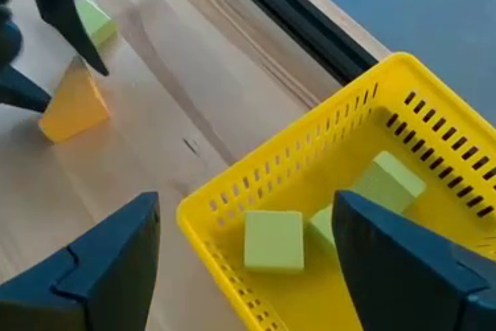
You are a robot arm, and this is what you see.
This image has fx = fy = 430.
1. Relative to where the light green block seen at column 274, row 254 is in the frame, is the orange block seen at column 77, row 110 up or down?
Up
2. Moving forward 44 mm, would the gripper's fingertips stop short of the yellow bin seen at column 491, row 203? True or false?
True
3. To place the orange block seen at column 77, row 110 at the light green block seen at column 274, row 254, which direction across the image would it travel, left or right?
Right
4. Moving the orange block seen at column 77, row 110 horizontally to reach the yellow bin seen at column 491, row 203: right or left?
Right
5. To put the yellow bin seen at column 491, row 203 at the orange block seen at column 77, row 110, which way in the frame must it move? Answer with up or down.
Up
